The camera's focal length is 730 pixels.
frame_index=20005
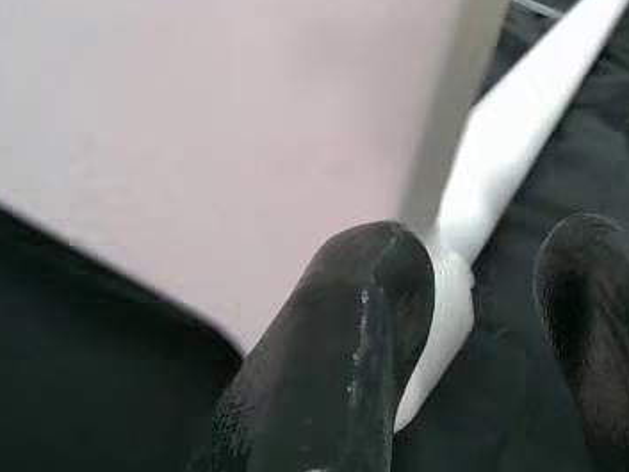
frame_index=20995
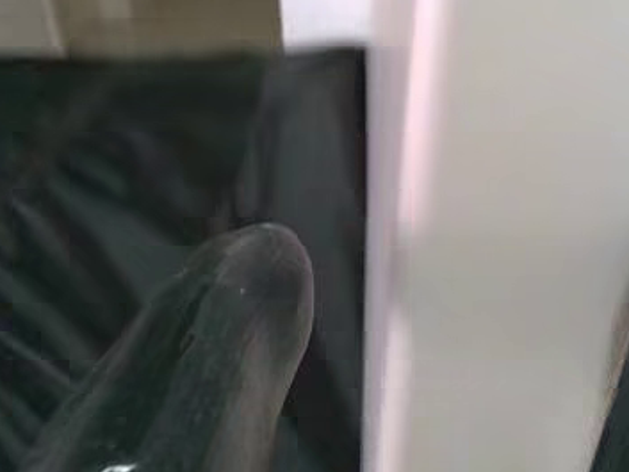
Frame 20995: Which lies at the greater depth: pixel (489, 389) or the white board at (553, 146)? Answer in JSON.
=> {"result": "pixel (489, 389)"}
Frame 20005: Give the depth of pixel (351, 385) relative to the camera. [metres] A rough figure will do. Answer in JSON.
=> {"result_m": 0.06}
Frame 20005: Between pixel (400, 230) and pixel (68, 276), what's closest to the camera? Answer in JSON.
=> {"result": "pixel (400, 230)"}
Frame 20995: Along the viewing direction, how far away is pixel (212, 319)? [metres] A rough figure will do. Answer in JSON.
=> {"result_m": 0.07}
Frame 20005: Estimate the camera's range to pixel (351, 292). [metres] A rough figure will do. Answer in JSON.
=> {"result_m": 0.07}
